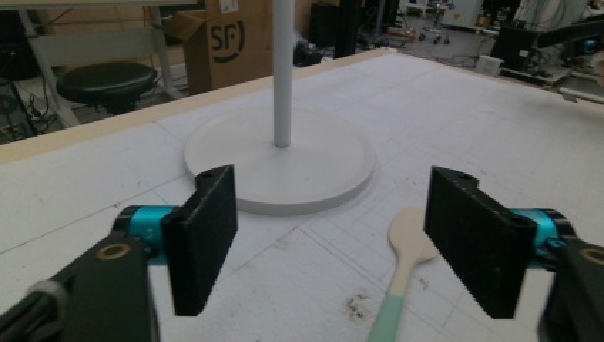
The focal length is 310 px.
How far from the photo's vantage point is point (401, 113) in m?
0.48

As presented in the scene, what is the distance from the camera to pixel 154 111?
1.395 feet

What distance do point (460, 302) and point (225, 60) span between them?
1695 mm

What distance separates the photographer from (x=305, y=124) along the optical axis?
39.4cm

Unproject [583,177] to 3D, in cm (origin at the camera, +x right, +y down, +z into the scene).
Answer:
(32.9, 0.9, 35.6)

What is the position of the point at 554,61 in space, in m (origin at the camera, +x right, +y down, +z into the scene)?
(2.519, -1.072, 3.032)

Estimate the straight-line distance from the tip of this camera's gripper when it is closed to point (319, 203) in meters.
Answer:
0.16

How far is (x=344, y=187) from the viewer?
0.947 ft

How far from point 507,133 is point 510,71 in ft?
10.05

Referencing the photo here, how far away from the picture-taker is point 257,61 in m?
1.81

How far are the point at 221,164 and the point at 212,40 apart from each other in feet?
4.83

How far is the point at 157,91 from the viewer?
6.439 ft

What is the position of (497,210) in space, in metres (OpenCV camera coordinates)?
(0.047, 0.009, 0.072)

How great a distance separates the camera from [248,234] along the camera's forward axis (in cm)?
24.4

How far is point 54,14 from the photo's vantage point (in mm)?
1663

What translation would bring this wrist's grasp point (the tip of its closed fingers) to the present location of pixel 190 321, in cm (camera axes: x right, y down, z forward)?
(-7.6, 8.3, 7.0)

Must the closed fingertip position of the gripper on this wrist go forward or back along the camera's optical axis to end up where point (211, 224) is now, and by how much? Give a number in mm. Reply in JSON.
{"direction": "back", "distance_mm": 29}

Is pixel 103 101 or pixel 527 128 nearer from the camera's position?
pixel 527 128

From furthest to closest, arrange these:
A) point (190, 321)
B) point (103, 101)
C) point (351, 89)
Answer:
1. point (103, 101)
2. point (351, 89)
3. point (190, 321)

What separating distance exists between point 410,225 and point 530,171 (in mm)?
203

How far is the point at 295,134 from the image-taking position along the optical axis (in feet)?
1.22

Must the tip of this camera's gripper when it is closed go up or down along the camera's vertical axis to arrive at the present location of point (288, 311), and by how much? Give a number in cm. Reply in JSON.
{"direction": "down", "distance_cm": 8.1}

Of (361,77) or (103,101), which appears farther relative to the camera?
(103,101)

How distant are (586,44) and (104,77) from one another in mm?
1253

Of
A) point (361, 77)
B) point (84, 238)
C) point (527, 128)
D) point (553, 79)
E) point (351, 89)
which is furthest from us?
point (553, 79)

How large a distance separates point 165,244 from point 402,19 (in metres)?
4.67

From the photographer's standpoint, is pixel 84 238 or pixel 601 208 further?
pixel 601 208
